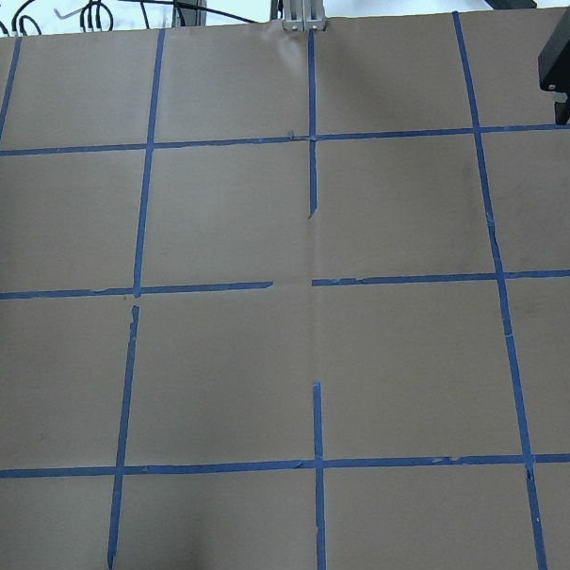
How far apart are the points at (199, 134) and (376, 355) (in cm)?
43.5
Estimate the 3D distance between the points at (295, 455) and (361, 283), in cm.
24.2
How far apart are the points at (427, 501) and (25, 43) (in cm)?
94.8
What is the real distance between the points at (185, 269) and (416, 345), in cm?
32.9
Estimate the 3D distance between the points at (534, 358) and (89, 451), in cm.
56.4
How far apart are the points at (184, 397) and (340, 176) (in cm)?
38.3
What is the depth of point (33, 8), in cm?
122.3
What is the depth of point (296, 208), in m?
0.94
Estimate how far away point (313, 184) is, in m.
0.95
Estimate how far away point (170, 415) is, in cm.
82.3
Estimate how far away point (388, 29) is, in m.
1.06
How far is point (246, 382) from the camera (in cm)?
83.1
